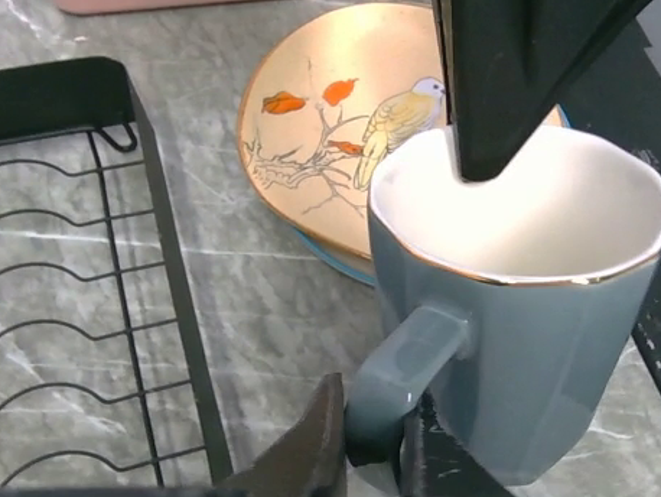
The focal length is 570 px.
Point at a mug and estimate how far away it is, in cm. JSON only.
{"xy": [560, 240], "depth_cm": 17.9}
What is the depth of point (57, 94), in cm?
31.4
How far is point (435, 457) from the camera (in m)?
0.093
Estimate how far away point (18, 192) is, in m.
0.343
